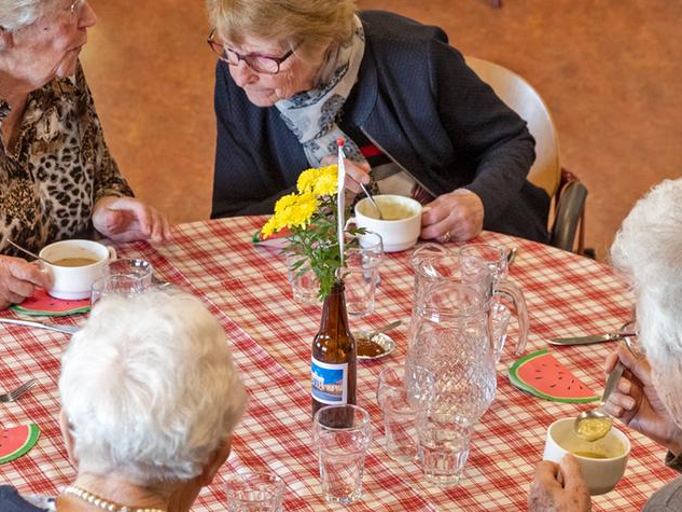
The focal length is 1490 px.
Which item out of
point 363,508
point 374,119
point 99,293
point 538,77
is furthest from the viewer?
point 538,77

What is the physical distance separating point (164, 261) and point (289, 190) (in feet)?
1.69

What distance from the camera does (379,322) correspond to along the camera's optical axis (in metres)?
2.79

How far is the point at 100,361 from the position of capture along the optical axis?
183 centimetres

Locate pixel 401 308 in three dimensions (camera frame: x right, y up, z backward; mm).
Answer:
(115, -101, -2845)

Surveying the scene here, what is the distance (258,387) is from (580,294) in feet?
2.32

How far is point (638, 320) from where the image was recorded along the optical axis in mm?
1973

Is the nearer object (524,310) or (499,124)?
(524,310)

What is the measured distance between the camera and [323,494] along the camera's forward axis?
230 cm

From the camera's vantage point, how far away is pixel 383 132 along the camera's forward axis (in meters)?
3.35

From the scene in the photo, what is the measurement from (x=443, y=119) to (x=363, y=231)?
0.67m

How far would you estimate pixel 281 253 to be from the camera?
306 cm

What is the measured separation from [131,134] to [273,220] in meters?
3.03

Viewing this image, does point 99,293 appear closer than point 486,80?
Yes

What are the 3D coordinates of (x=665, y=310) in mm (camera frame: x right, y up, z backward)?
(415, -70, -1894)

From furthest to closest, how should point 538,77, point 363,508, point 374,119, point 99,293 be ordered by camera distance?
point 538,77, point 374,119, point 99,293, point 363,508

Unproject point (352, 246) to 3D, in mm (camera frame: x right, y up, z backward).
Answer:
(22, 18, -2726)

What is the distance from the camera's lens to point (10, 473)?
91.8 inches

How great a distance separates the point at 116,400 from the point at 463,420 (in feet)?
2.51

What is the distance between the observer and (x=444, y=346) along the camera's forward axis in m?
2.52

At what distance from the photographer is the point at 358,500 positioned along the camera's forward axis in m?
2.30

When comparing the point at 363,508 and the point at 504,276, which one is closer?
the point at 363,508

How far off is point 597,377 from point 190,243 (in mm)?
953
